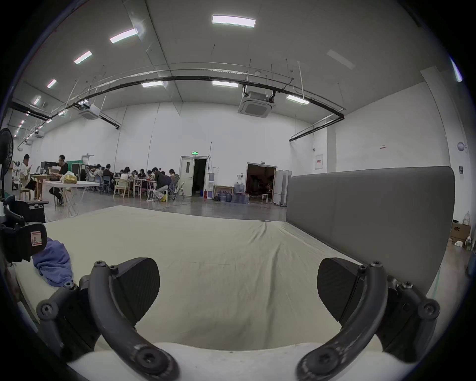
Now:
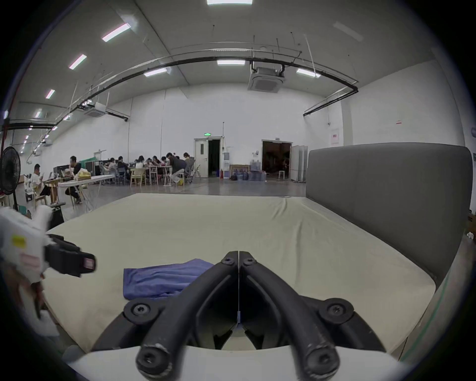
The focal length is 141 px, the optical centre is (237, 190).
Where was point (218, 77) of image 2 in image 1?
[211, 97]
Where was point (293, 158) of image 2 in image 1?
[277, 182]
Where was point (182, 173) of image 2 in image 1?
[166, 189]
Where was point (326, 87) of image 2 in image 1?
[313, 114]
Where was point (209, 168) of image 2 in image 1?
[194, 187]
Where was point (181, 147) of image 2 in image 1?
[167, 163]
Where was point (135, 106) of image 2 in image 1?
[128, 115]
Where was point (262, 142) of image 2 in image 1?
[247, 164]
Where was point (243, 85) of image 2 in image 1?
[234, 107]
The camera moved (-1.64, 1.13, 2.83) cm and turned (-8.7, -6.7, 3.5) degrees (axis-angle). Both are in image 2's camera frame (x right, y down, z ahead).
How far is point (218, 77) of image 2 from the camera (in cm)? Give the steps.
Same point in image 1: (211, 97)
Lens distortion: too large to triangulate
Estimated depth ≈ 550.1 cm
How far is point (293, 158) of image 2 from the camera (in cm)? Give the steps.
Same point in image 1: (277, 182)
Lens distortion: small
Corrected for the turn = (277, 182) rotated by (8.7, 6.7, -3.5) degrees = (295, 156)
Parallax in x = 295 − 293 = 2 px, too small to triangulate
Estimated depth ≈ 661.6 cm
